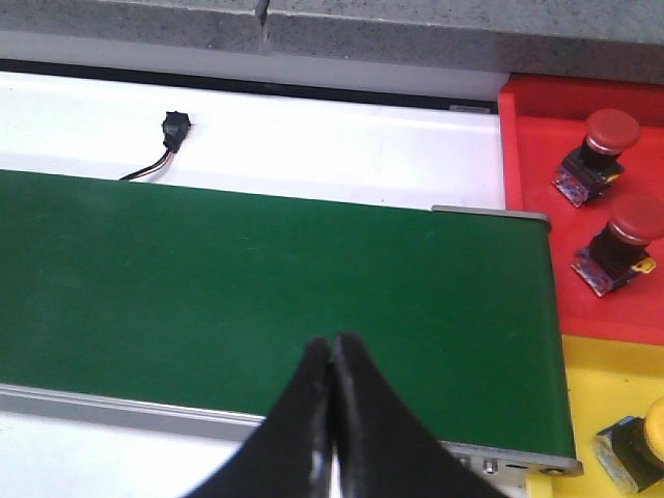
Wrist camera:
What's the lateral misalignment of the yellow button at column 654, row 430 relative to the jaws (cm)? No need to be exact.
16 centimeters right, approximately.

The yellow tray at column 614, row 378, left of the hand or right of it?
Right, no doubt.

Tell me whether the jaws would still fall short of the small black connector at column 176, row 125 once pushed 50 centimeters along their axis.
No.

In this wrist-cam shot, should you move up or down to point straight at the yellow button at column 654, row 430?
The gripper should go down.

